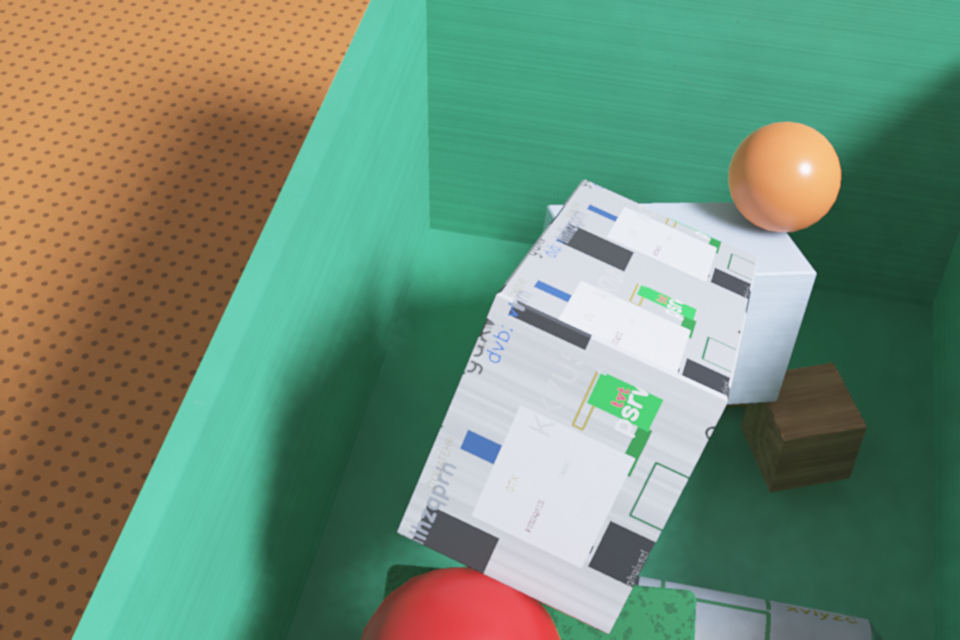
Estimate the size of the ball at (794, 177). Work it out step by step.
True span ≈ 4.1 cm
Opposite edges: (729, 177), (839, 177)
Span in pixels = 839 - 729 = 110 px
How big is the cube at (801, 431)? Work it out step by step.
True span ≈ 4.8 cm
Opposite edges: (753, 453), (856, 407)
Span in pixels = √((856 - 753)² + (453 - 407)²) = 113 px
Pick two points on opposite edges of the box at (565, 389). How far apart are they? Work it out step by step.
True span ≈ 6.6 cm
Opposite edges: (475, 346), (699, 453)
Span in pixels = √((699 - 475)² + (453 - 346)²) = 248 px
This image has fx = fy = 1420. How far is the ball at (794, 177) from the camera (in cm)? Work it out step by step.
Distance = focal length × true span / span in pixels = 1420 × 4.1 / 110 = 52.9 cm
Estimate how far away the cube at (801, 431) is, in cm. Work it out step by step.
Distance = focal length × true span / span in pixels = 1420 × 4.8 / 113 = 60.3 cm
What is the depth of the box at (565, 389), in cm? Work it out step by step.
Distance = focal length × true span / span in pixels = 1420 × 6.6 / 248 = 37.8 cm
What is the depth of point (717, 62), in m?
0.60
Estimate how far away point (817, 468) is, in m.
0.59
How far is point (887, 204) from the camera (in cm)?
63.1
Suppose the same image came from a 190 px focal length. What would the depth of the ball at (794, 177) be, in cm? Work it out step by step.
Distance = focal length × true span / span in pixels = 190 × 4.1 / 110 = 7.1 cm
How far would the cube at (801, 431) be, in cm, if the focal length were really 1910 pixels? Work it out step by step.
Distance = focal length × true span / span in pixels = 1910 × 4.8 / 113 = 81.1 cm
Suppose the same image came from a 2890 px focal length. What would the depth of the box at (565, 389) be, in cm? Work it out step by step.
Distance = focal length × true span / span in pixels = 2890 × 6.6 / 248 = 76.9 cm
